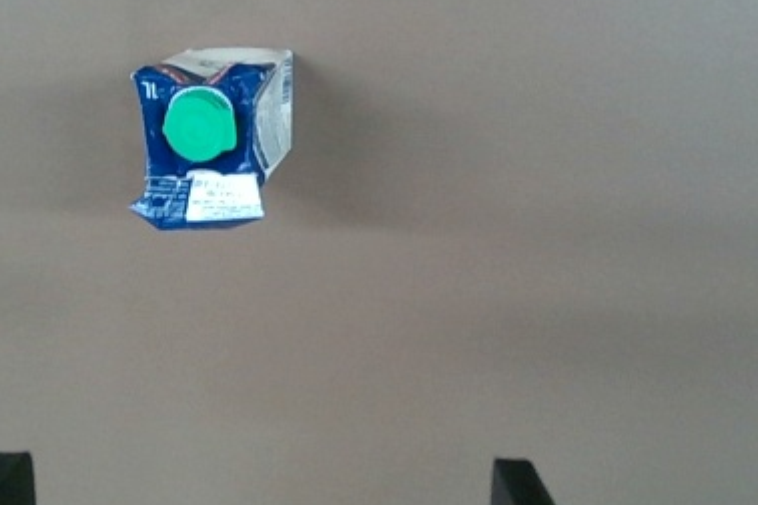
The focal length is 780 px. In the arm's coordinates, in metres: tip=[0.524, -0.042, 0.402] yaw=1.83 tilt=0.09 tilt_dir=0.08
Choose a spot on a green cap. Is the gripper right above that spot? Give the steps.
Green cap: pixel (199, 127)
Going straight down, the gripper lands at: (310, 165)
Error right in the picture ≈ -0.045 m
Error up in the picture ≈ 0.051 m
Picture right, in the arm's axes = (cos(yaw), sin(yaw)) = (cos(1.83), sin(1.83)) = (-0.256, 0.967)
Picture up, in the arm's axes = (-sin(yaw), cos(yaw)) = (-0.967, -0.256)
Move = error right × picture right + error up × picture up = -0.045 × (-0.256, 0.967) + 0.051 × (-0.967, -0.256) = (-0.038, -0.057) m
Goal = tip + move = (0.524, -0.042) + (-0.038, -0.057) = (0.486, -0.099) m
Length of the move = √((-0.038)² + (-0.057)²) = 0.069 m
Lined up (within 0.02 m)? 0.069 ≥ 0.02, so no
